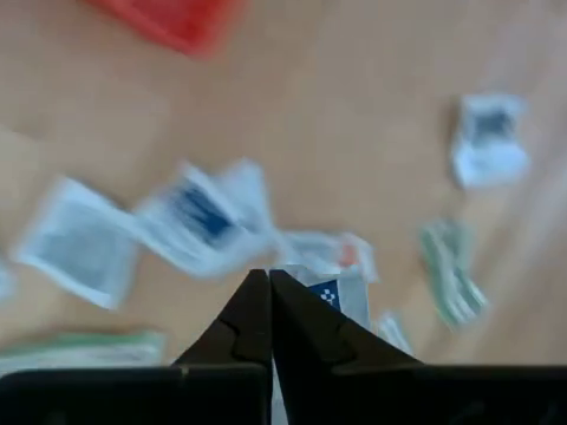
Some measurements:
* **the small packet at (78, 246) grasp width:** 0.053 metres
* **camera depth of the small packet at (78, 246):** 0.191 metres
